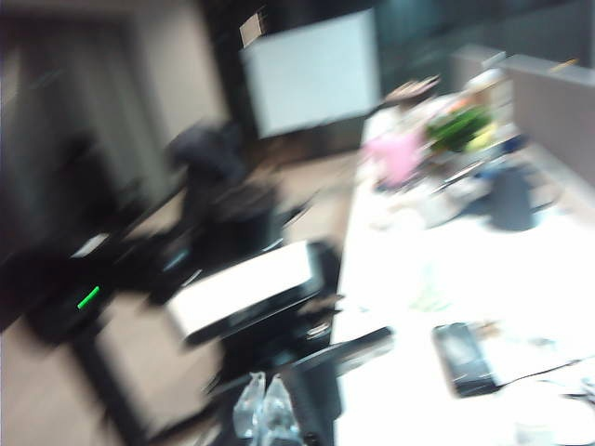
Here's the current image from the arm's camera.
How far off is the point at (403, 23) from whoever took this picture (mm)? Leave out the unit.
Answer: 4279
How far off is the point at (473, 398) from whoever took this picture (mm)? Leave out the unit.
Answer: 705
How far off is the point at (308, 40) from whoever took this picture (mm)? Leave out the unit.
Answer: 3604
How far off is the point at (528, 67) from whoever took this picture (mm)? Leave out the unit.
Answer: 1643
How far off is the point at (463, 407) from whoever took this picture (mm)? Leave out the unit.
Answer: 694
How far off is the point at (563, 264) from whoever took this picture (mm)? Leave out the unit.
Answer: 988
